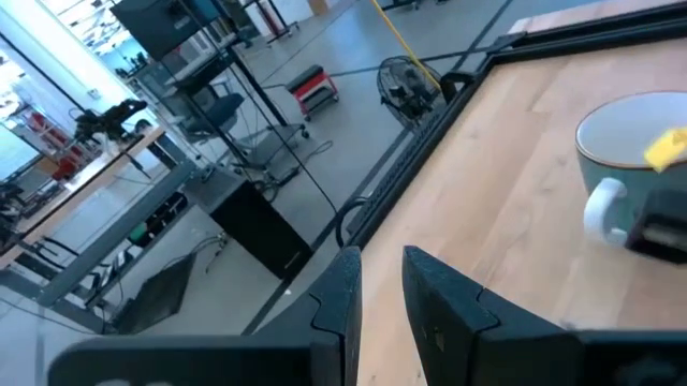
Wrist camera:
| the yellow tag depth from viewpoint | 10.0 inches |
| wrist-cam fingertip alignment to the yellow tag | right 9.0 inches and up 0.1 inches |
| the teal mug depth estimate | 11.3 inches |
| lateral correction for the teal mug | right |
| vertical end effector jog to the teal mug in wrist frame | up 0.4 inches |
